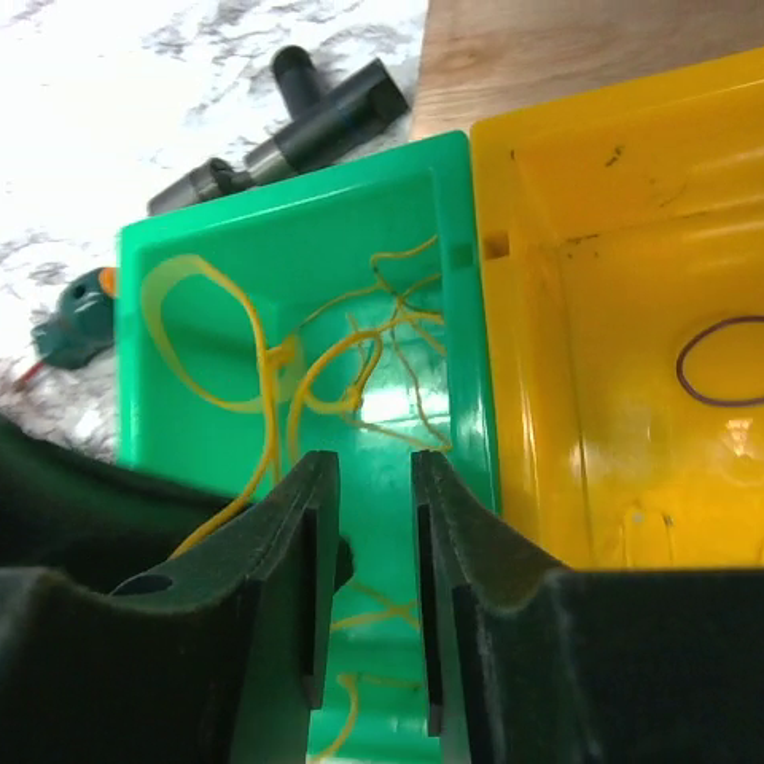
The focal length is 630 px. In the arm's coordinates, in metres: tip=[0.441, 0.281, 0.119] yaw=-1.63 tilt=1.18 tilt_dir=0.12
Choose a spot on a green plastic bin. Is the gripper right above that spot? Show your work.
Green plastic bin: at (295, 242)
Going straight down, the gripper lands at: (476, 498)
Gap right in the image: about -0.039 m
Gap up in the image: about 0.078 m
Image right, in the arm's axes = (cos(yaw), sin(yaw)) = (cos(-1.63), sin(-1.63)) = (-0.059, -0.998)
Image up, in the arm's axes = (-sin(yaw), cos(yaw)) = (0.998, -0.059)
Move = gap right * image right + gap up * image up = -0.039 * (-0.059, -0.998) + 0.078 * (0.998, -0.059) = (0.080, 0.034) m
New position = tip + move = (0.441, 0.281) + (0.080, 0.034) = (0.521, 0.315) m
Distance to move = sqrt(0.080^2 + 0.034^2) = 0.087 m
Lined up (within 0.02 m)? 0.087 >= 0.02, so no
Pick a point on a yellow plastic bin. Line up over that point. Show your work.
Yellow plastic bin: at (656, 207)
Going straight down, the gripper lands at: (476, 498)
Gap right in the image: about 0.070 m
Gap up in the image: about 0.081 m
Image right, in the arm's axes = (cos(yaw), sin(yaw)) = (cos(-1.63), sin(-1.63)) = (-0.059, -0.998)
Image up, in the arm's axes = (-sin(yaw), cos(yaw)) = (0.998, -0.059)
Move = gap right * image right + gap up * image up = 0.070 * (-0.059, -0.998) + 0.081 * (0.998, -0.059) = (0.077, -0.075) m
New position = tip + move = (0.441, 0.281) + (0.077, -0.075) = (0.518, 0.206) m
Distance to move = sqrt(0.077^2 + (-0.075)^2) = 0.107 m
Already lined up (within 0.02 m)? 0.107 >= 0.02, so no
